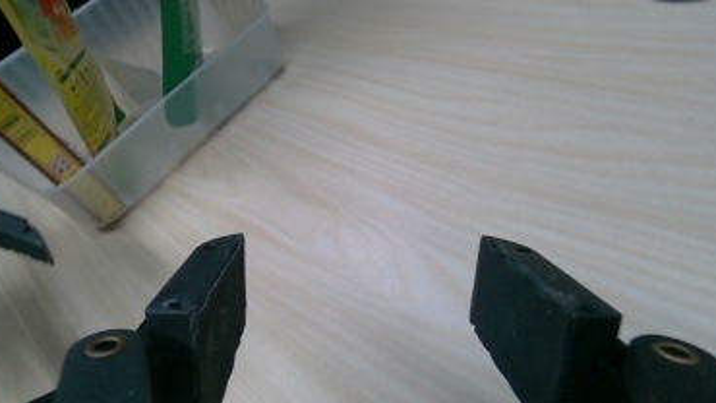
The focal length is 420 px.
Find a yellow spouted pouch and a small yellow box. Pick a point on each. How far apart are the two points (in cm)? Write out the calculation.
Yellow spouted pouch: pixel (64, 66), depth ≈ 26.4 cm
Small yellow box: pixel (10, 121), depth ≈ 24.5 cm
Difference across the image ≈ 4.4 cm
Depth difference = 26.4 - 24.5 = 1.9 cm
Distance = sqrt(difference across the image^2 + depth difference^2) = sqrt(4.4^2 + 1.9^2) = 4.8 cm
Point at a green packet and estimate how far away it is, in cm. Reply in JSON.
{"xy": [182, 59], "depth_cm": 28.9}
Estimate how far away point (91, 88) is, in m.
0.293
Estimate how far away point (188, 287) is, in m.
0.076
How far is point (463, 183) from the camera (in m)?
0.227
